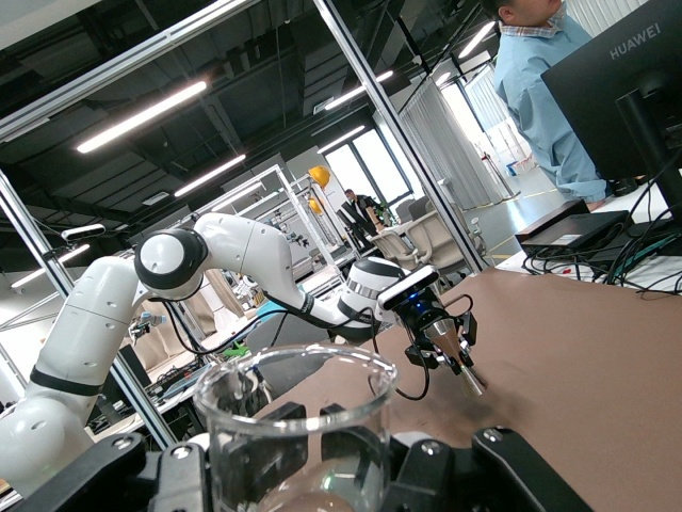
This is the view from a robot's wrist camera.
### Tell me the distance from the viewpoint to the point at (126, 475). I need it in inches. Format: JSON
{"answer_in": 3.9}

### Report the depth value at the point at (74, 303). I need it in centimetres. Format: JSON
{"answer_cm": 67.8}

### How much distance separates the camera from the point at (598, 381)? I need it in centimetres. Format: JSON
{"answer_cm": 59.3}

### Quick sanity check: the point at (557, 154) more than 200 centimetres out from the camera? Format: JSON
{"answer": false}

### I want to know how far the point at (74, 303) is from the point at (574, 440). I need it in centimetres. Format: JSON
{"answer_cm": 77.4}

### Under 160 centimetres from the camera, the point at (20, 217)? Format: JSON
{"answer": true}

